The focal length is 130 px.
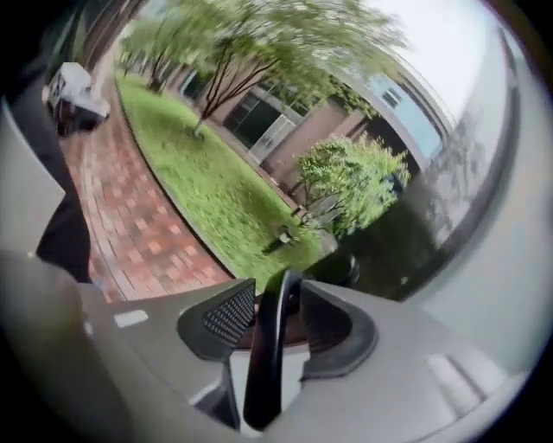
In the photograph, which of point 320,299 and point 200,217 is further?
point 200,217

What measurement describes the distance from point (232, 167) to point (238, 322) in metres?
3.593

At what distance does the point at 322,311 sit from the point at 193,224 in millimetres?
1614

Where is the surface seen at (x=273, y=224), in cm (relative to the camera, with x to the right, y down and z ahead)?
(-7.1, 13.7, 275.6)

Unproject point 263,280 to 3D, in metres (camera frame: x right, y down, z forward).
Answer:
(-0.174, 0.796, 1.557)

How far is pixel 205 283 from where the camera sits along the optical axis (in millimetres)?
1049

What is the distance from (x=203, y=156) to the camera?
8.239 ft

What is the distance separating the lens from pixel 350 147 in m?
2.087

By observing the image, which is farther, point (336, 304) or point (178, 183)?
point (178, 183)

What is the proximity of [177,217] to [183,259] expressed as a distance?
1.646 ft

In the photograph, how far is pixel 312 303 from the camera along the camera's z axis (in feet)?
0.298

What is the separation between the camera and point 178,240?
110.5 cm

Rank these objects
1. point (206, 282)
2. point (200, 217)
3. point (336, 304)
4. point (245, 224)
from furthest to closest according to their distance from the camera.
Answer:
point (245, 224) → point (200, 217) → point (206, 282) → point (336, 304)

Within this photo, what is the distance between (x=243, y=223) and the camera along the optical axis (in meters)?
2.057

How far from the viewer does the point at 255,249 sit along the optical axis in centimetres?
185.6

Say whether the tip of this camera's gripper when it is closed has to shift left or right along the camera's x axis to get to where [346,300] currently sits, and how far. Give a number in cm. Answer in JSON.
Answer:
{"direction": "right", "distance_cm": 4.9}

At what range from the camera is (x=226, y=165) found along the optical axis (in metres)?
3.025

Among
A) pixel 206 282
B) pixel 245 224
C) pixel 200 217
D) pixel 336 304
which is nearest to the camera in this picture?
pixel 336 304

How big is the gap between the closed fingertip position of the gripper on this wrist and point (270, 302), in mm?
20

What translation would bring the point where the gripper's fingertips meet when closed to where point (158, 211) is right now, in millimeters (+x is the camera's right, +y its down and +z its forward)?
(-1250, -122, 1000)

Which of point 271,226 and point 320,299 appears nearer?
point 320,299

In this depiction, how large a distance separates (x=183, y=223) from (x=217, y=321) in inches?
61.47

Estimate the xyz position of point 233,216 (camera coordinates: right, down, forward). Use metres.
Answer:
(-0.680, -0.021, 2.001)

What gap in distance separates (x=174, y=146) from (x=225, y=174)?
1.214 metres

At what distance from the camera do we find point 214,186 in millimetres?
2137

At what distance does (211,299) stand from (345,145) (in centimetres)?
275.2

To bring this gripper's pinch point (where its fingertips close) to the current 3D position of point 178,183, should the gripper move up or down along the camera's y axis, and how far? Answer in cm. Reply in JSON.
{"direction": "up", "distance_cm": 52.9}
